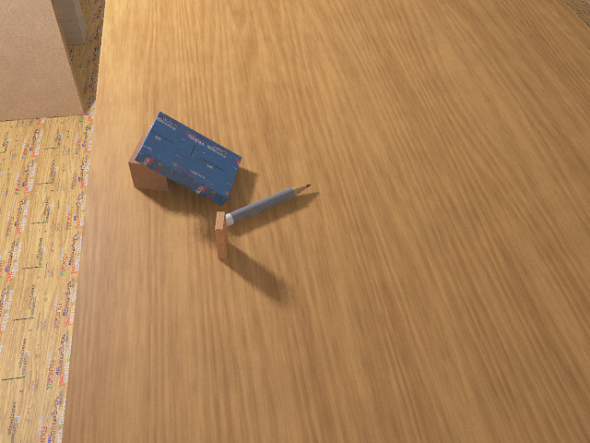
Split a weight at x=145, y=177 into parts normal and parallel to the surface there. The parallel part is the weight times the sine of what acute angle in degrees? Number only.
90
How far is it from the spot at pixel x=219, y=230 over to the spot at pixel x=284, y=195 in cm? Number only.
12.0
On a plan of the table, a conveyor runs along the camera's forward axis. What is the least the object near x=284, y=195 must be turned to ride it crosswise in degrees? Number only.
32
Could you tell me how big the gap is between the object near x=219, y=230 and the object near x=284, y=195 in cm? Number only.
1.8
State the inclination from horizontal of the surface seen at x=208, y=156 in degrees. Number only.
30
